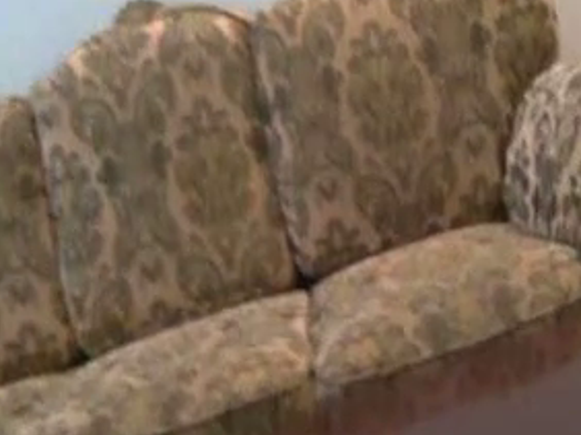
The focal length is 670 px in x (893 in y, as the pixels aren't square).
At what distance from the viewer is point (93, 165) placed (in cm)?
168.4

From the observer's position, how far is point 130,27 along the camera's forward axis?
175.6cm

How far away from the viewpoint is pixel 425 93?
5.265 ft

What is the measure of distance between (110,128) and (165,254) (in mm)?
258

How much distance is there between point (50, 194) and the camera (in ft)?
5.573

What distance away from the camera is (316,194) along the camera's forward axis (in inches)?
63.40

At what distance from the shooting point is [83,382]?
4.502ft

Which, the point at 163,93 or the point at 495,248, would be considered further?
the point at 163,93

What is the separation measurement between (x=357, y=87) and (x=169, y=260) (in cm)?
53.4

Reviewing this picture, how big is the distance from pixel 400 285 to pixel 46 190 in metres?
0.908

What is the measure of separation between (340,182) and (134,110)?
499 mm

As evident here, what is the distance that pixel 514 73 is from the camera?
5.258ft

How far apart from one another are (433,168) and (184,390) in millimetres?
764

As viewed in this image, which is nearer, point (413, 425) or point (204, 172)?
point (413, 425)

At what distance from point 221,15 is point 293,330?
28.12 inches

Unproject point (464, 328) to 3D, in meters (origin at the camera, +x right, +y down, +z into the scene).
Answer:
(0.279, 0.133, 1.045)

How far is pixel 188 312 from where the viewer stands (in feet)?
5.276

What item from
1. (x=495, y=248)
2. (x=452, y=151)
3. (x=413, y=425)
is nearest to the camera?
(x=413, y=425)

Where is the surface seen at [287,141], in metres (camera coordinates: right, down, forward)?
(-0.001, -0.132, 1.642)

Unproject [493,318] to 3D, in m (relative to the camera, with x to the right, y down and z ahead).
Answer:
(0.326, 0.120, 1.041)

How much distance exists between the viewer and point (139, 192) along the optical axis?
1.665 meters

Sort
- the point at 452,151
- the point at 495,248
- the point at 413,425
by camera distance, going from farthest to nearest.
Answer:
the point at 452,151, the point at 495,248, the point at 413,425
